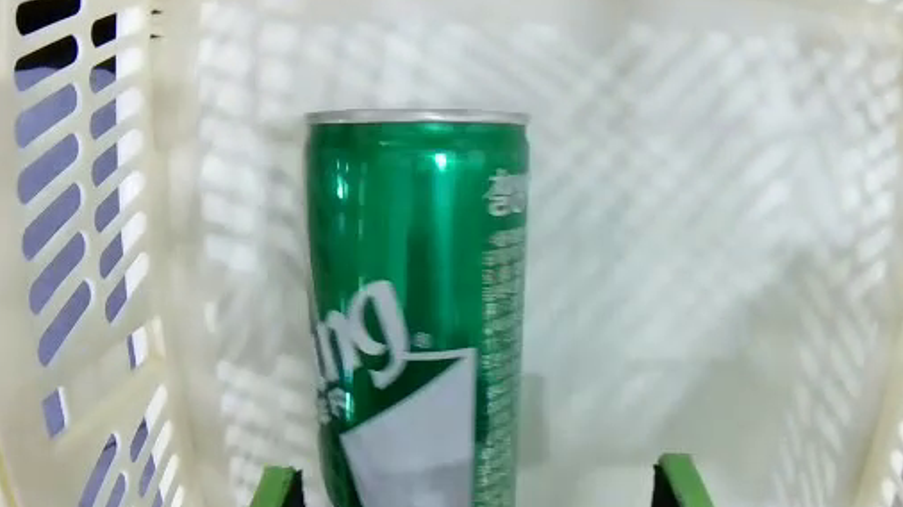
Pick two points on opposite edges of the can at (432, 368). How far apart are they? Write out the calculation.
Physical span ≈ 4.7 cm
Opposite edges: (318, 368), (520, 368)
Span in pixels = 520 − 318 = 202 px
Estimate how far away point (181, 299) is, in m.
0.178
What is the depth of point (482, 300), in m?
0.138
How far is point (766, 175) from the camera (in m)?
0.175
